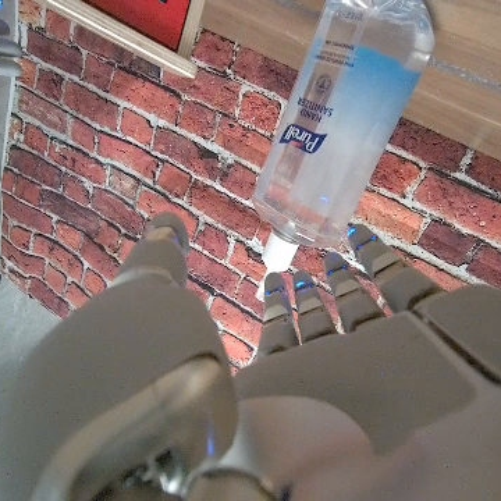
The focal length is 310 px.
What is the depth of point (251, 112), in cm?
63.6
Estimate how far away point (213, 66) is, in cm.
63.8
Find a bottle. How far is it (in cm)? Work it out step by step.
Pixel: (337, 112)
Opposite edges: (284, 111), (384, 150)
Span in pixels = √((384 − 284)² + (150 − 111)²) = 107 px
Physical span ≈ 9.1 cm
Distance from the camera = focal length × physical span ÷ span in pixels = 310 × 9.1 ÷ 107 = 26.4 cm
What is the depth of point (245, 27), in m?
0.487
